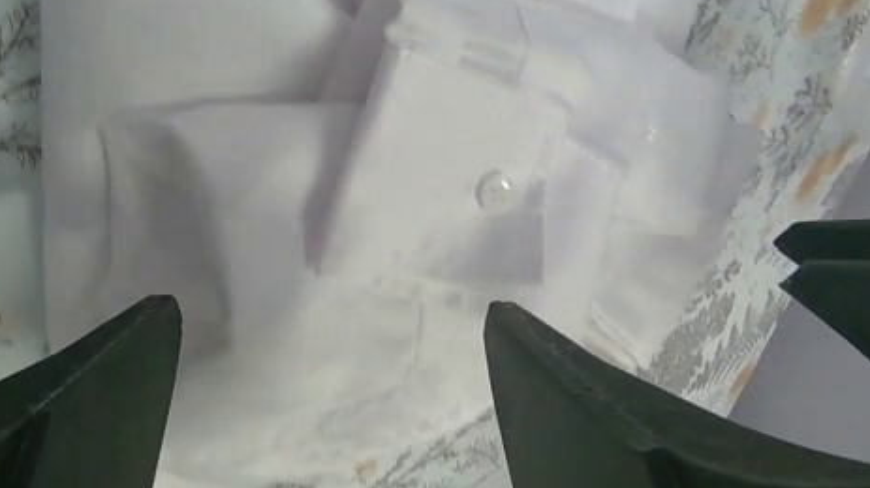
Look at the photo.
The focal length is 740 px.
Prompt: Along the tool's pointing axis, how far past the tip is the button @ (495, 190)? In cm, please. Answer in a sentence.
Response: Depth-wise, along the approach, the button @ (495, 190) lies in front of the fingers by 5.5 centimetres.

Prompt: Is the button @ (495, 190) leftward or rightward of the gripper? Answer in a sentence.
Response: Measured against the claw, the button @ (495, 190) lies right.

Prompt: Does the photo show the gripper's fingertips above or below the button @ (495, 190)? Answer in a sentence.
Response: In the photo, the gripper's fingertips are below the button @ (495, 190).

